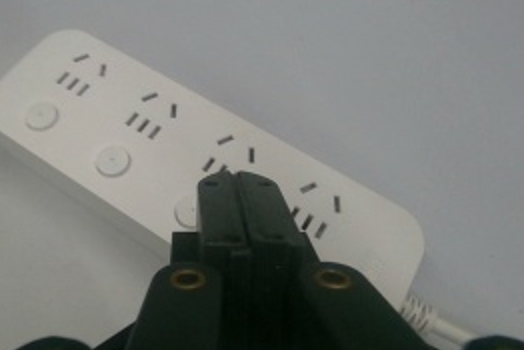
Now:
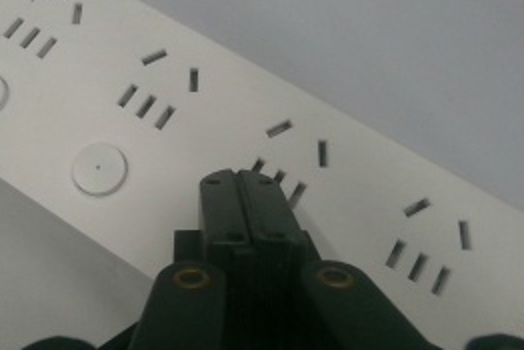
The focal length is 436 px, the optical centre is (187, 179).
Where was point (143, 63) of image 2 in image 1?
[142, 100]
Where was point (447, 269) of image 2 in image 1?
[325, 223]
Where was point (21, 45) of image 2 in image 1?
[67, 88]
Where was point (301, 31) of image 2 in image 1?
[251, 86]
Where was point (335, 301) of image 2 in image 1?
on the gripper
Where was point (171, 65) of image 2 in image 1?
[160, 101]
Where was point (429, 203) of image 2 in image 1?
[316, 185]
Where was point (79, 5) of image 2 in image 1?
[104, 65]
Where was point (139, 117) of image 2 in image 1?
[138, 131]
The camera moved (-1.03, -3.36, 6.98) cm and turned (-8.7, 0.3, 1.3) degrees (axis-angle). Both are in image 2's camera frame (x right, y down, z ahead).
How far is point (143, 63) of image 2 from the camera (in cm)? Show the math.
Match in image 1: (142, 100)
Lens distortion: small
With the camera's turn undone = (142, 100) rotated by (8.7, -0.3, -1.3) degrees = (135, 30)
Parallax in y = 30 - 63 = -33 px
Pixels from centre = 30 - 179 = -149 px
Depth = (focal length * move down - pixels from centre * move ahead) / parallax = (436 * (-3.36) - (-149) * 6.98) / (-33) = (-1464.96 - (-1040.02)) / (-33) = -424.94 / (-33) = 12.9 cm
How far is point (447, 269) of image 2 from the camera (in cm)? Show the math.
Match in image 1: (325, 223)
Lens distortion: small
With the camera's turn undone = (325, 223) rotated by (8.7, -0.3, -1.3) degrees = (322, 154)
Parallax in x = 322 - 447 = -125 px
Pixels from centre = 322 - 187 = 135 px
Depth = (focal length * move right - pixels from centre * move ahead) / parallax = (436 * (-1.03) - 135 * 6.98) / (-125) = (-449.08 - 942.3) / (-125) = -1391.38 / (-125) = 11.1 cm
